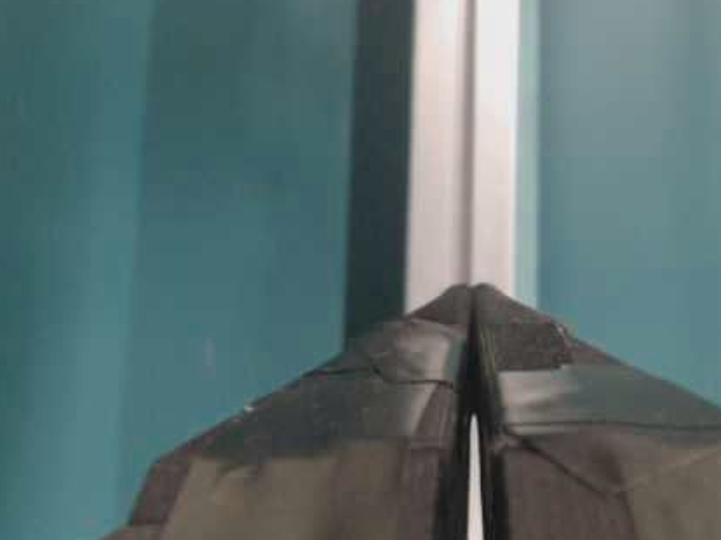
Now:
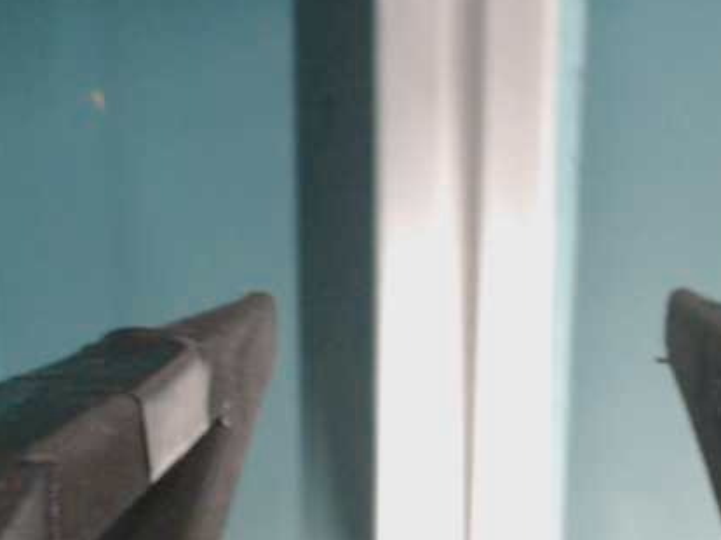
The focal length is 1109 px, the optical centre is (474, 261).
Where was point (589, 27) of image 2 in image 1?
[539, 291]
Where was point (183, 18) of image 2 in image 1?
[272, 286]
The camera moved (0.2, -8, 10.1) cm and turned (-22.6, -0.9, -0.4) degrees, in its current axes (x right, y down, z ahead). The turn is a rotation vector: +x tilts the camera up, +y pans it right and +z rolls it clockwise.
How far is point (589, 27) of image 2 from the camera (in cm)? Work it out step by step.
Same point in image 1: (539, 291)
Lens distortion: small
Corrected for the turn = (539, 291) rotated by (22.6, 0.9, 0.4) degrees = (563, -165)
Shift in y = -165 − 27 = -192 px
Pixels from centre = -165 − 261 = -426 px
Depth = (focal length × move down − pixels from centre × move ahead) / shift = (1109 × (-8) − (-426) × 10.1) / (-192) = (-8872 − (-4302.6)) / (-192) = -4569.4 / (-192) = 23.8 cm
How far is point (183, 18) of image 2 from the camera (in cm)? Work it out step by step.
Same point in image 1: (272, 286)
Lens distortion: small
Corrected for the turn = (272, 286) rotated by (22.6, 0.9, 0.4) degrees = (278, -172)
Shift in y = -172 − 18 = -190 px
Pixels from centre = -172 − 261 = -433 px
Depth = (focal length × move down − pixels from centre × move ahead) / shift = (1109 × (-8) − (-433) × 10.1) / (-190) = (-8872 − (-4373.3)) / (-190) = -4498.7 / (-190) = 23.7 cm
